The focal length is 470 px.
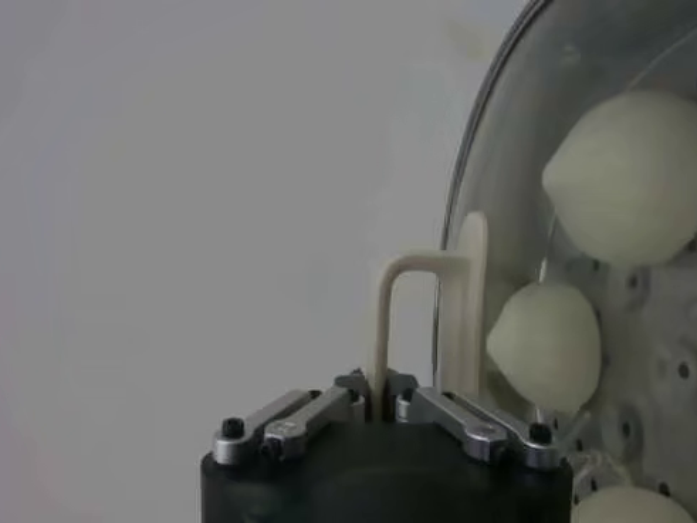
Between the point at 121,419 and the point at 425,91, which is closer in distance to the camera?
the point at 121,419

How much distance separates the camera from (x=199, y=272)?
0.479m

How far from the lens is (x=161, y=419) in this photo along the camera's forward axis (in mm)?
455

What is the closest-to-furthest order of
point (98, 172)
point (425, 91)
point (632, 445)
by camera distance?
point (632, 445), point (98, 172), point (425, 91)

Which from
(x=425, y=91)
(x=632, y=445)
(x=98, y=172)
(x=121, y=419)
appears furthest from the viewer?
(x=425, y=91)

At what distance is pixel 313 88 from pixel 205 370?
13.04 inches

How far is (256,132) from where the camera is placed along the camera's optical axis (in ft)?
1.707

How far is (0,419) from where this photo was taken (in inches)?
17.83

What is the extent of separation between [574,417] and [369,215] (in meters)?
0.283

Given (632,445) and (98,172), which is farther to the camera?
(98,172)

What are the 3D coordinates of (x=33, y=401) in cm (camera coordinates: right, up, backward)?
(-30.9, -13.7, -45.5)

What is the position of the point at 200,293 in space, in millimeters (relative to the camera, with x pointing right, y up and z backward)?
(-150, -33, -476)

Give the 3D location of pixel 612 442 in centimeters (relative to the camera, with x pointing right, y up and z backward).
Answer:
(15.1, -10.3, -26.2)

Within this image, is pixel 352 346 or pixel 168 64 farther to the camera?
pixel 168 64

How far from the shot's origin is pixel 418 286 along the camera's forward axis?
0.494m

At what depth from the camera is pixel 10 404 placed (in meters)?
0.455

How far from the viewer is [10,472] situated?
44.4 centimetres

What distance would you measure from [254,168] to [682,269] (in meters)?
0.402

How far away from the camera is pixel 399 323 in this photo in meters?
0.491

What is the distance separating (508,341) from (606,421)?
7.2 cm

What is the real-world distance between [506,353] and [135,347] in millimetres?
361

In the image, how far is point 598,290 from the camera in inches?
11.04

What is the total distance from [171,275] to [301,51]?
297 mm
